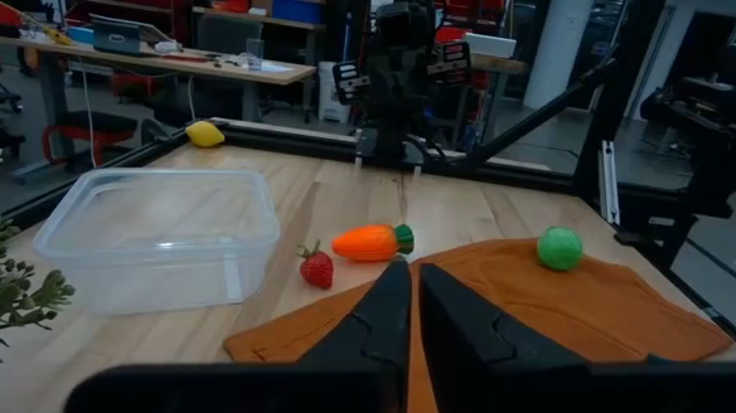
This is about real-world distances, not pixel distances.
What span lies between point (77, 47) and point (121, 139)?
2.521ft

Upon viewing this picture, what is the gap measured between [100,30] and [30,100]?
225.8 centimetres

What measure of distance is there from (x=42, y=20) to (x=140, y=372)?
156.14 inches

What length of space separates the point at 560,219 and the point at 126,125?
10.678ft

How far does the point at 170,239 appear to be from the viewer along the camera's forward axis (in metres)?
0.450

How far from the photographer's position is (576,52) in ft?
14.986

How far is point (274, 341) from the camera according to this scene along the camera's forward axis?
31.8 centimetres

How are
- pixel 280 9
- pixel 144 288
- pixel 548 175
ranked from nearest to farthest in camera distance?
pixel 144 288 < pixel 548 175 < pixel 280 9

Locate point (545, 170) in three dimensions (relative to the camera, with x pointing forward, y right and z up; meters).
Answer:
(0.818, 0.359, 0.073)

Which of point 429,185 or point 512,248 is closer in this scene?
point 512,248

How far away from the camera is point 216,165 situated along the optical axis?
26.87 inches

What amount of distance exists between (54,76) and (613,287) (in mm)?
3755

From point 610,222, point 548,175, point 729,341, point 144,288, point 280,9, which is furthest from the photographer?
point 280,9

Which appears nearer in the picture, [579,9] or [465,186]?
[465,186]

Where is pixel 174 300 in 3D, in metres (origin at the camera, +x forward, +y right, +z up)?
(0.343, -0.162, -0.079)

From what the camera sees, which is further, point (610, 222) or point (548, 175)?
point (548, 175)

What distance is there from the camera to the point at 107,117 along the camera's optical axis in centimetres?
308.1

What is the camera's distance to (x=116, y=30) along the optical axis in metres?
2.329

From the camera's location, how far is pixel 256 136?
811mm

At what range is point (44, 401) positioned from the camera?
252mm

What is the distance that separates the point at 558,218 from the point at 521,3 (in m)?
4.755

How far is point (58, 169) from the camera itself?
2976 mm

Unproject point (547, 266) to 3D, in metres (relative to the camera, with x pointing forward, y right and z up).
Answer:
(0.483, 0.216, -0.072)
